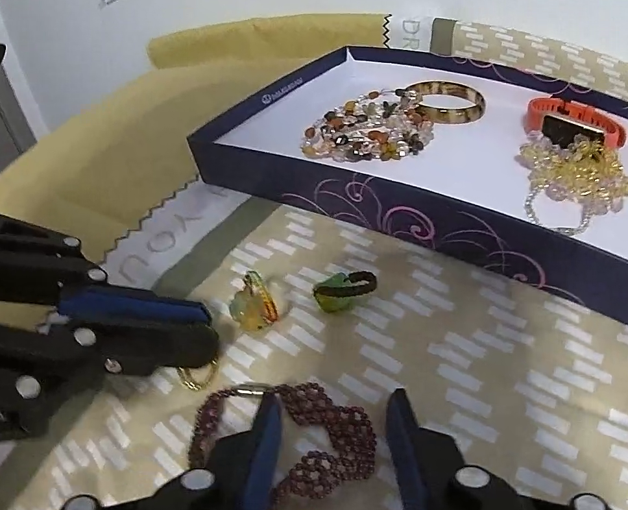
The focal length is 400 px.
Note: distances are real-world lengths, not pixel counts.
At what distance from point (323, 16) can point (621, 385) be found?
0.45m

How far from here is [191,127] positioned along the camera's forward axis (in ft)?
1.04

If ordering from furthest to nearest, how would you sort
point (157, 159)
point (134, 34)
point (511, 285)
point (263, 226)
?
1. point (134, 34)
2. point (157, 159)
3. point (263, 226)
4. point (511, 285)

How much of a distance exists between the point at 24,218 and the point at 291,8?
14.93 inches

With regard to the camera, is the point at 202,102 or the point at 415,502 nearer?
the point at 415,502

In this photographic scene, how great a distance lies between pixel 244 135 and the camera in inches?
9.82

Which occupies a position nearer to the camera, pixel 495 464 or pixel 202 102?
pixel 495 464

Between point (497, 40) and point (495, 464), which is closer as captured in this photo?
point (495, 464)

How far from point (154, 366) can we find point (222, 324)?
39 millimetres

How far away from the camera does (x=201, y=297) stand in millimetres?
173

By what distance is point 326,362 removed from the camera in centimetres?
13.9

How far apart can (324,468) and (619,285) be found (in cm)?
12.5

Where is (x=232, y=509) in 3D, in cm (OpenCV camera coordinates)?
(-1.7, 4.9, 6.6)

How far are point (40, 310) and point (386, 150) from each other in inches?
8.63

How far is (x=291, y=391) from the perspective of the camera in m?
0.13

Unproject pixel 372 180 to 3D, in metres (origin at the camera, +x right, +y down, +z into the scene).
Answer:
(0.024, -0.031, 0.163)

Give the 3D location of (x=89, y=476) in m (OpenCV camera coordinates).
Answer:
(-0.087, 0.080, 0.117)

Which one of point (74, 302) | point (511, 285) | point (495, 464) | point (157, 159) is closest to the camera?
point (495, 464)

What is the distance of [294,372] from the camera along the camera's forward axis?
0.455 feet

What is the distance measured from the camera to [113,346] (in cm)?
11.6

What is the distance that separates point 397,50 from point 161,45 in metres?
0.44

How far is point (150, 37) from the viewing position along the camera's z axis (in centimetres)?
60.0

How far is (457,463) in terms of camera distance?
77 mm
